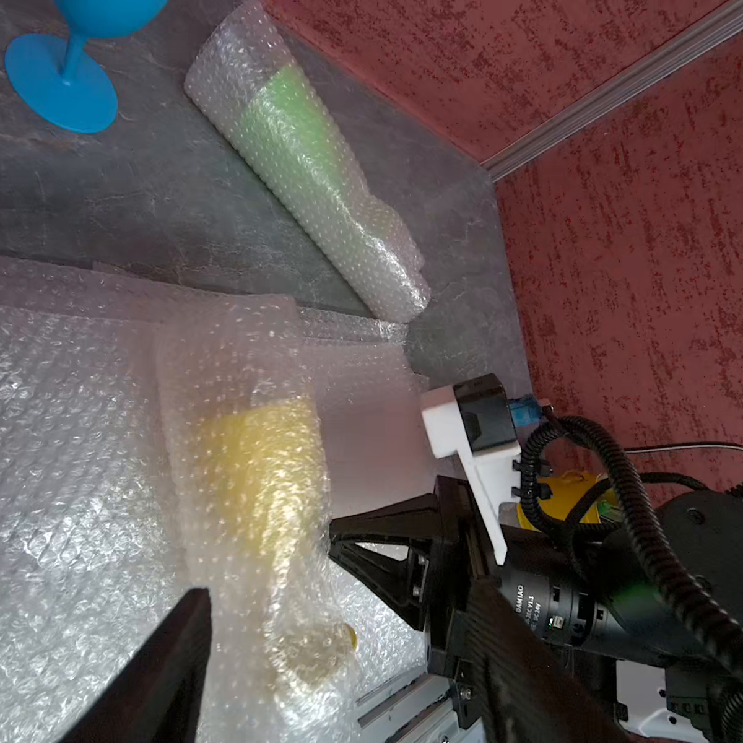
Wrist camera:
If the image were mirrored left-to-right, which side would the blue goblet at (62, 83) be on relative to the bubble wrap sleeve at (247, 83), right or left?
Right.
To stop the blue goblet at (62, 83) from being pushed sideways into the bubble wrap sleeve at (247, 83), which side of the blue goblet at (62, 83) should a stopper go on, right or left, as the camera sees it?
Right.
